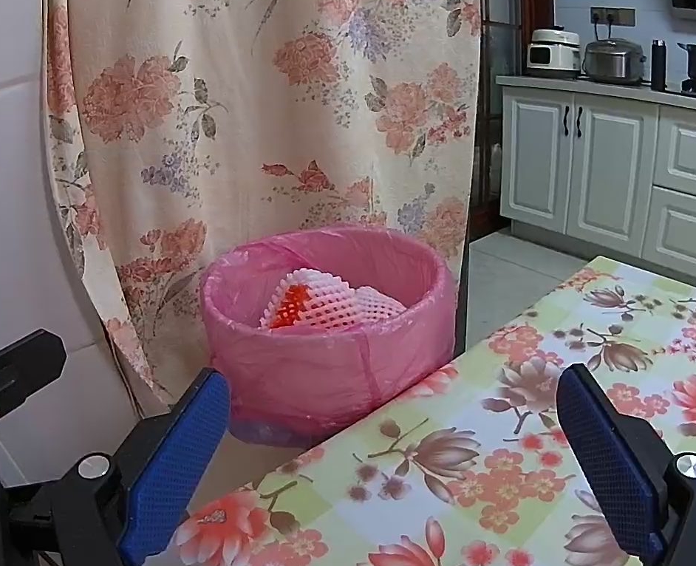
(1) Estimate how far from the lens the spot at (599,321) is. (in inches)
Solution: 17.5 inches
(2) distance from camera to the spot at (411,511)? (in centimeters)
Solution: 28.0 centimeters
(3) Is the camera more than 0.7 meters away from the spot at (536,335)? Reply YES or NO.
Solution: NO
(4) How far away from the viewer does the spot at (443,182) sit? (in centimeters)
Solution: 75.4 centimeters
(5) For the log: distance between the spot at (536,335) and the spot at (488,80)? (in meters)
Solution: 2.054 meters
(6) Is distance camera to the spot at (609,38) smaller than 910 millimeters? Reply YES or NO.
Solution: NO
